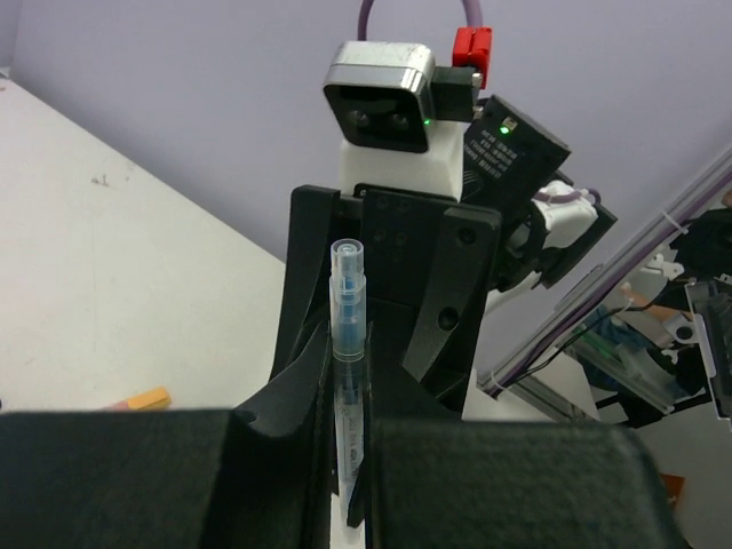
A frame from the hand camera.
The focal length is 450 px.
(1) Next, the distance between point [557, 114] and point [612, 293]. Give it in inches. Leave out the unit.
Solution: 11.4
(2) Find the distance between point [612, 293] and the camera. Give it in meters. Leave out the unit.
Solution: 0.702
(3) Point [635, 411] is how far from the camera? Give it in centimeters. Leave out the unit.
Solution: 154.4
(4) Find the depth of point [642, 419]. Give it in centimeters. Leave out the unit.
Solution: 152.3
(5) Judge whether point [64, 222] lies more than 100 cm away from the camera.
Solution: no
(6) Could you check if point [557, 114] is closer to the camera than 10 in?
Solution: no
